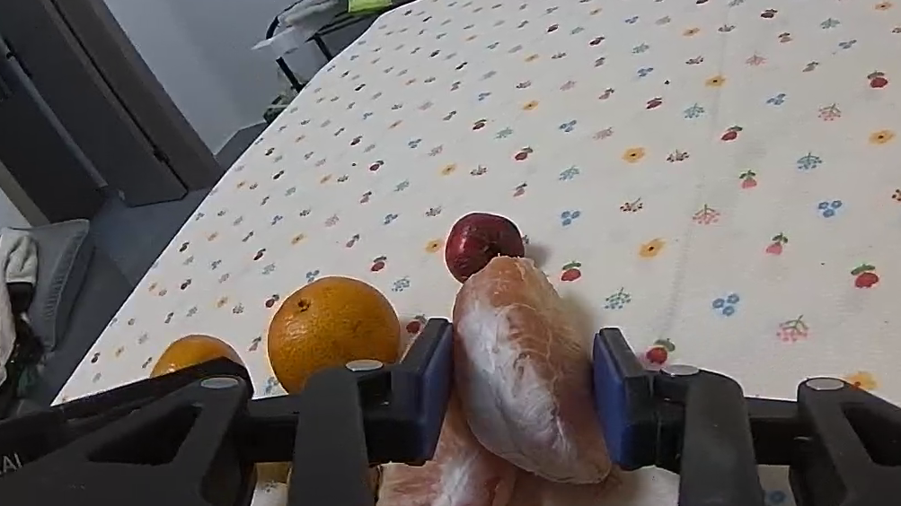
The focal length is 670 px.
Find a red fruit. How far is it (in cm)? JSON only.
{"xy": [476, 239], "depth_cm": 20.8}
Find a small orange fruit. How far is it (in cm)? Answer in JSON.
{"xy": [331, 320], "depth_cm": 18.6}
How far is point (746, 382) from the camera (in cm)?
14.8
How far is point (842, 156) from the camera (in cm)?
19.0
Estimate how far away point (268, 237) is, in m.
0.320
